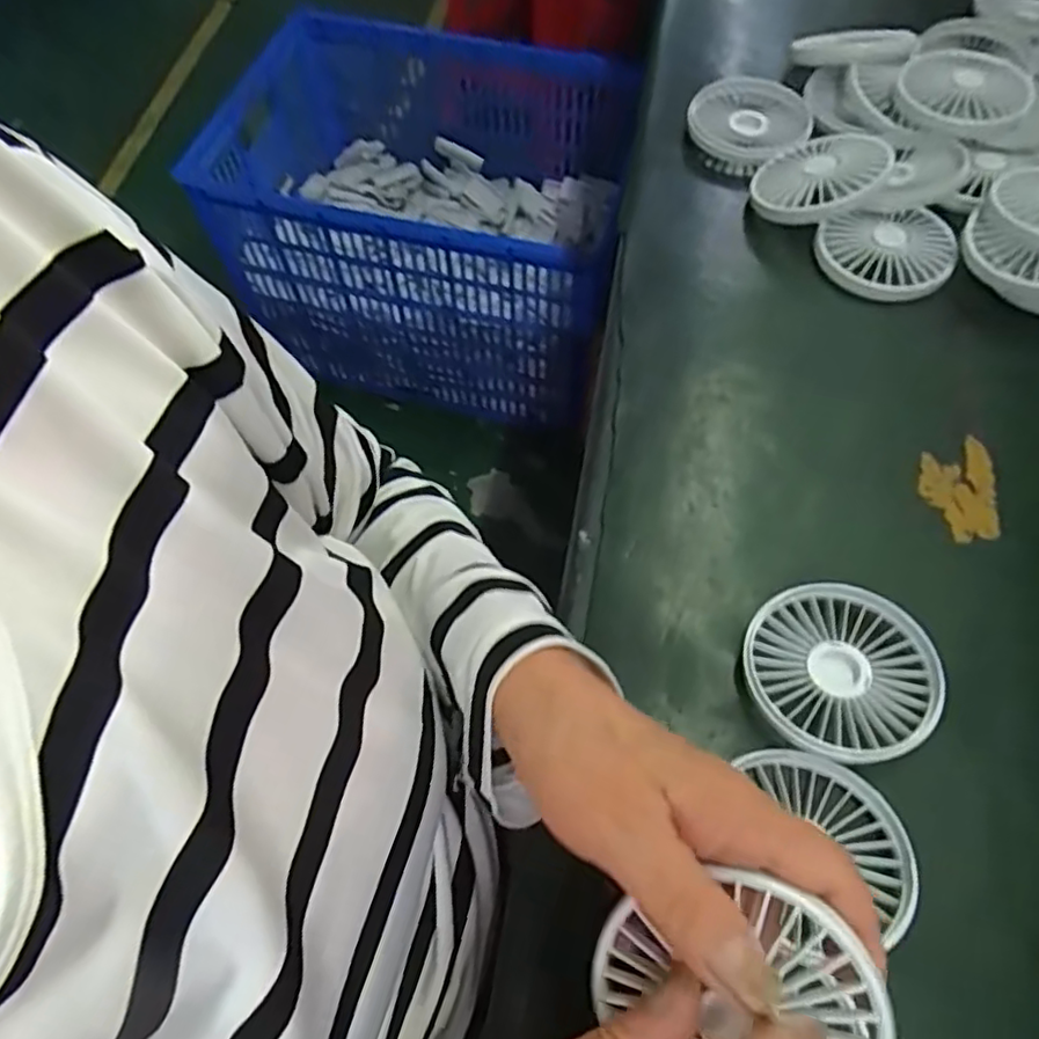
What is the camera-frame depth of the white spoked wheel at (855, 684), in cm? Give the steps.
Edges: (742, 674), (944, 674)
Real span across the line of sight ≈ 9.7 cm
Span in the image = 944 - 742 = 202 px
Focal length ≈ 700 px
Depth = focal length × real span / span in the image = 700 × 9.7 / 202 = 33.6 cm
